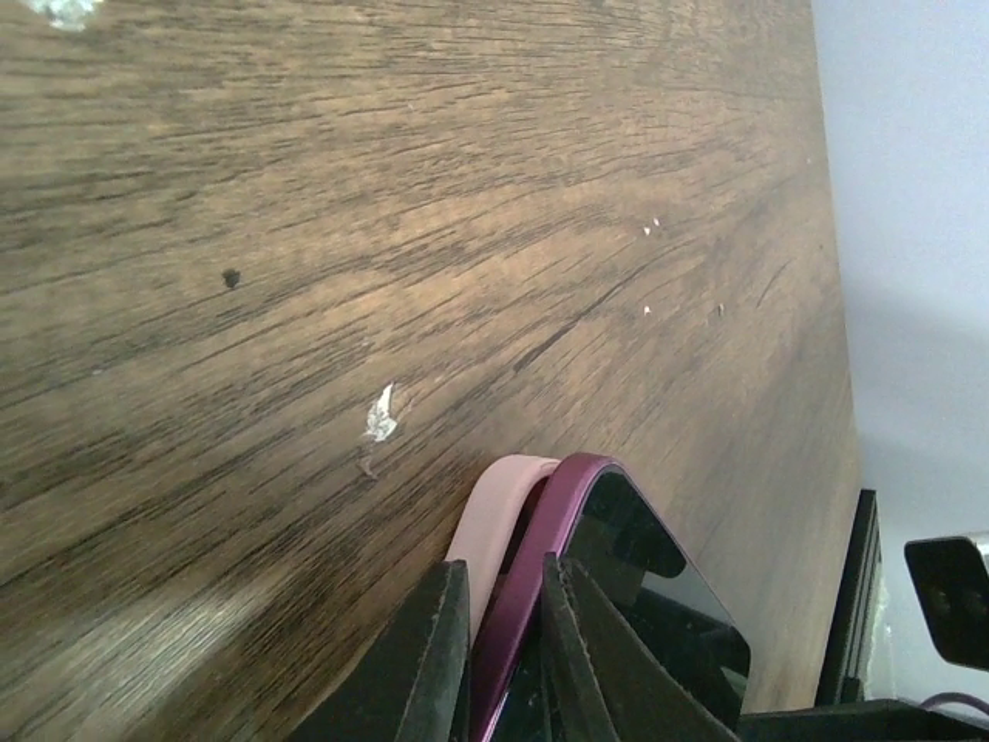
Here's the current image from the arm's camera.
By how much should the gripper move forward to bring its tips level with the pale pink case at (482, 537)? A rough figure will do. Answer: 1 centimetre
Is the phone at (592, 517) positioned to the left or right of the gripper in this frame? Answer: right
